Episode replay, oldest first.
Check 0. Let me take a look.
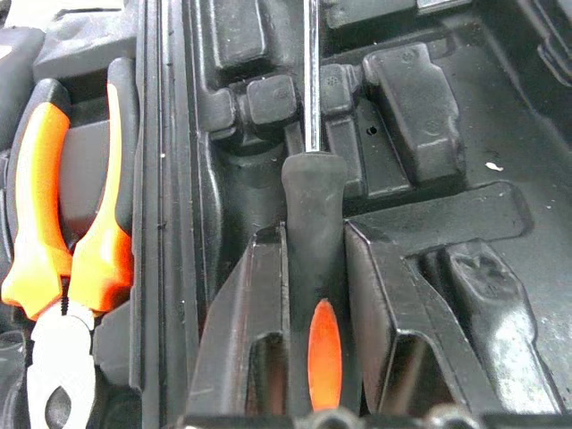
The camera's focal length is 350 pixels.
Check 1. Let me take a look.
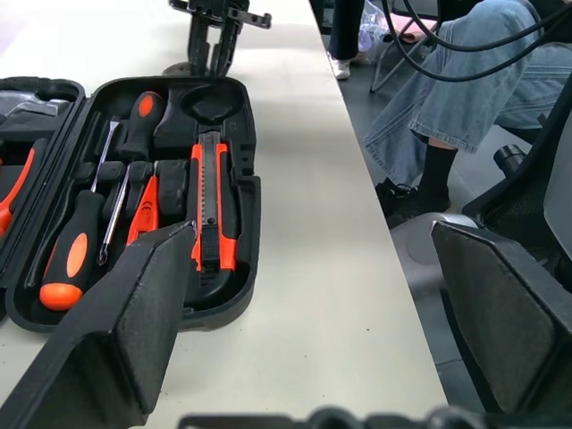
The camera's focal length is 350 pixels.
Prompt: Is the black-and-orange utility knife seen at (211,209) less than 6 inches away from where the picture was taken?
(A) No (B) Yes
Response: A

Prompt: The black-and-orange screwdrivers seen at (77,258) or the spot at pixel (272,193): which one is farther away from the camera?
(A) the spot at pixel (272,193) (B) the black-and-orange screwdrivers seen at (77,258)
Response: A

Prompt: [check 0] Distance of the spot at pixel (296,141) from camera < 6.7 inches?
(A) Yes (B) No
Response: A

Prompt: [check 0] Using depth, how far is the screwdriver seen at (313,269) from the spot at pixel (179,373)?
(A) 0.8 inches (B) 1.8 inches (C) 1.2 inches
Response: B

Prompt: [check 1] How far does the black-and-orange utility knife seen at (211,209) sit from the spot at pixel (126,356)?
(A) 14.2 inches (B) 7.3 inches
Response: B

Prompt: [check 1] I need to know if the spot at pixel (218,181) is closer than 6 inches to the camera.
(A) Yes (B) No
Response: B

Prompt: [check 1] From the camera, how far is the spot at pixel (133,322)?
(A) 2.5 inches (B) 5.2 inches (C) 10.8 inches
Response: A

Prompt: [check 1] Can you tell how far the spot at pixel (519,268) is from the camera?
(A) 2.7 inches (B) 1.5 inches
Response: A

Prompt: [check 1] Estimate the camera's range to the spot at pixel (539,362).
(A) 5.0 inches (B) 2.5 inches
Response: B

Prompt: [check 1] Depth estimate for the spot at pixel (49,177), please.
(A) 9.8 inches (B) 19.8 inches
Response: A

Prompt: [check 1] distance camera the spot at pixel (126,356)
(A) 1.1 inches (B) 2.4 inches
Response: B

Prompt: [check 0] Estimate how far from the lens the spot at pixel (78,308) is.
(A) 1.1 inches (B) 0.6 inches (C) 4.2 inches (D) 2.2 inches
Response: C

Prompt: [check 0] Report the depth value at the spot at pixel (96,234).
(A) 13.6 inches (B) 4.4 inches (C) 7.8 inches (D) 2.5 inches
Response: B

